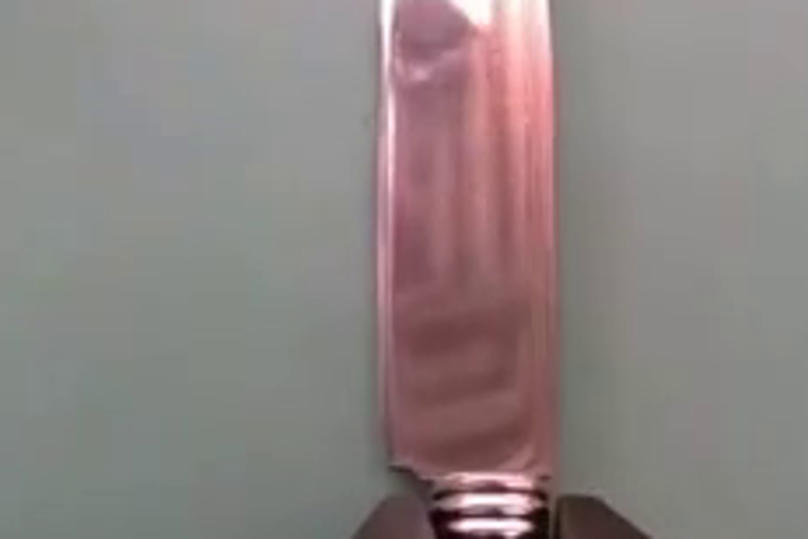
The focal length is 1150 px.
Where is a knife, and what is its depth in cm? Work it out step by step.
Location: (470, 292)
Opposite edges: (381, 377), (552, 372)
Size in the image = √((552 - 381)² + (377 - 372)²) = 171 px
Physical size ≈ 1.5 cm
Distance = focal length × physical size / size in the image = 1150 × 1.5 / 171 = 10.1 cm
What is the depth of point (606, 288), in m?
0.102
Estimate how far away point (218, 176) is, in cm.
10.5
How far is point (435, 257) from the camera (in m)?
0.101
